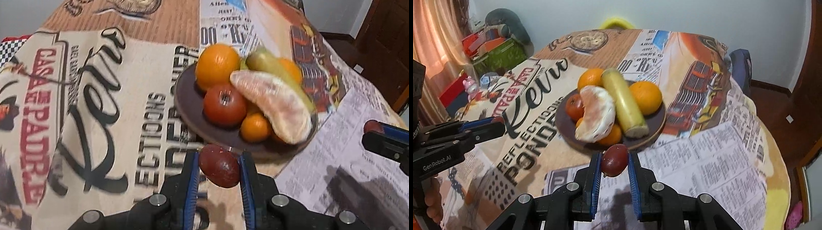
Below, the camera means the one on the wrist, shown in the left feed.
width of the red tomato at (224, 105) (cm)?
4.8 cm.
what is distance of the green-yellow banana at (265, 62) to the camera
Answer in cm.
25.3 cm.
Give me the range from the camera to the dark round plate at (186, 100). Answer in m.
0.265 m.
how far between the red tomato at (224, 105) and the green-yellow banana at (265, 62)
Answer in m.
0.071 m.
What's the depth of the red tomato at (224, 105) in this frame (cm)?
23.4 cm.
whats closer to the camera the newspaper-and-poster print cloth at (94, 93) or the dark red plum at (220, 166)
The dark red plum.
